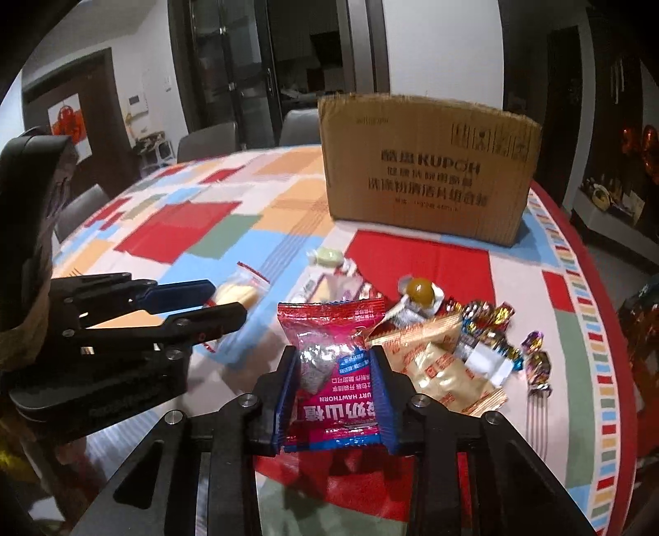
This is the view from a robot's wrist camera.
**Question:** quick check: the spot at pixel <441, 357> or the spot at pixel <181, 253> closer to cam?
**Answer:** spot at pixel <441, 357>

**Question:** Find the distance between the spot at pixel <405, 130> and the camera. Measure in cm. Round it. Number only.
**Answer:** 21

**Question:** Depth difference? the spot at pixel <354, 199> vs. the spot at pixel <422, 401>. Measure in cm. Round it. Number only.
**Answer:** 21

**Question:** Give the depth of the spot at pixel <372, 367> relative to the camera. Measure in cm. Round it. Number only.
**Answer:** 10

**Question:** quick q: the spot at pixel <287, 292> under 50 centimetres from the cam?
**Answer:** yep

